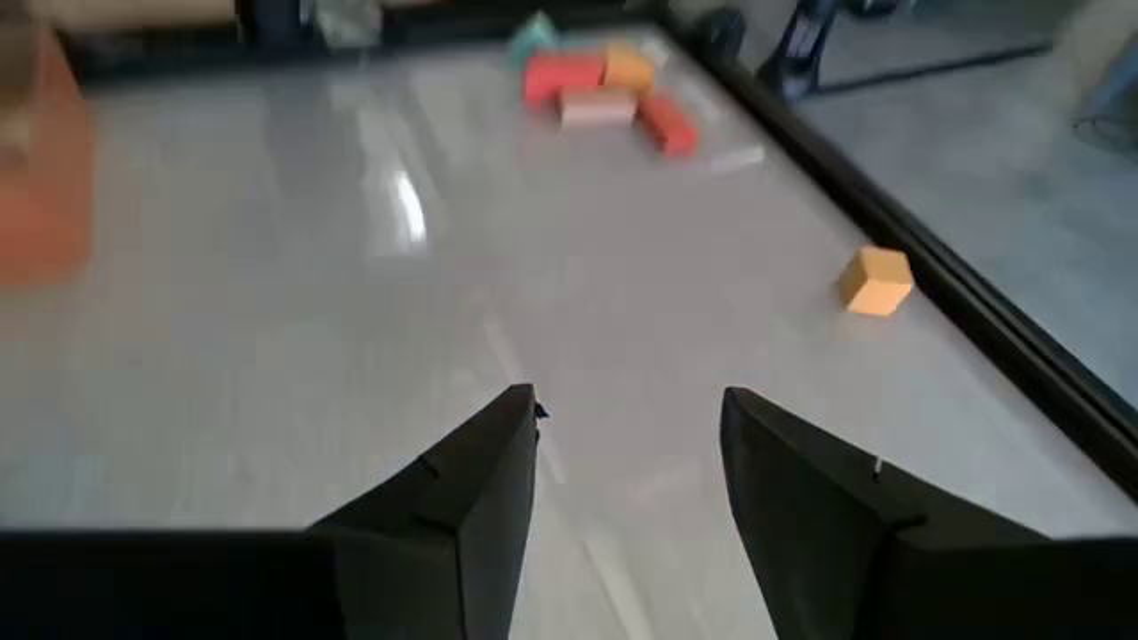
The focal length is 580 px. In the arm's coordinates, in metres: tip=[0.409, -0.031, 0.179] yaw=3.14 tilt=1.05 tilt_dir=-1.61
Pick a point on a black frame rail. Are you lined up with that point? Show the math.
Black frame rail: pixel (1080, 402)
Spot straight below the gripper: (562, 631)
Error right in the picture ≈ 0.308 m
Error up in the picture ≈ 0.125 m
Picture right, in the arm's axes = (cos(yaw), sin(yaw)) = (cos(3.14), sin(3.14)) = (-1.000, 0.002)
Picture up, in the arm's axes = (-sin(yaw), cos(yaw)) = (-0.002, -1.000)
Move = error right · picture right + error up · picture up = 0.308 · (-1.000, 0.002) + 0.125 · (-0.002, -1.000) = (-0.308, -0.124) m
New position = tip + move = (0.409, -0.031) + (-0.308, -0.124) = (0.101, -0.155) m
Distance to move = √((-0.308)² + (-0.124)²) = 0.332 m
Lined up (within 0.02 m)? 0.332 ≥ 0.02, so no
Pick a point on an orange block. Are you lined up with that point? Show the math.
Orange block: pixel (875, 283)
Spot straight below the gripper: (562, 631)
Error right in the picture ≈ 0.195 m
Error up in the picture ≈ 0.194 m
Picture right, in the arm's axes = (cos(yaw), sin(yaw)) = (cos(3.14), sin(3.14)) = (-1.000, 0.002)
Picture up, in the arm's axes = (-sin(yaw), cos(yaw)) = (-0.002, -1.000)
Move = error right · picture right + error up · picture up = 0.195 · (-1.000, 0.002) + 0.194 · (-0.002, -1.000) = (-0.195, -0.194) m
New position = tip + move = (0.409, -0.031) + (-0.195, -0.194) = (0.214, -0.225) m
Distance to move = √((-0.195)² + (-0.194)²) = 0.275 m
Lined up (within 0.02 m)? 0.275 ≥ 0.02, so no
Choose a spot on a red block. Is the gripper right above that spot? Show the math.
Red block: pixel (562, 72)
Spot straight below the gripper: (562, 631)
Error right in the picture ≈ -0.006 m
Error up in the picture ≈ 0.421 m
Picture right, in the arm's axes = (cos(yaw), sin(yaw)) = (cos(3.14), sin(3.14)) = (-1.000, 0.002)
Picture up, in the arm's axes = (-sin(yaw), cos(yaw)) = (-0.002, -1.000)
Move = error right · picture right + error up · picture up = -0.006 · (-1.000, 0.002) + 0.421 · (-0.002, -1.000) = (0.005, -0.421) m
New position = tip + move = (0.409, -0.031) + (0.005, -0.421) = (0.414, -0.452) m
Distance to move = √(0.005² + (-0.421)²) = 0.421 m
Lined up (within 0.02 m)? 0.421 ≥ 0.02, so no
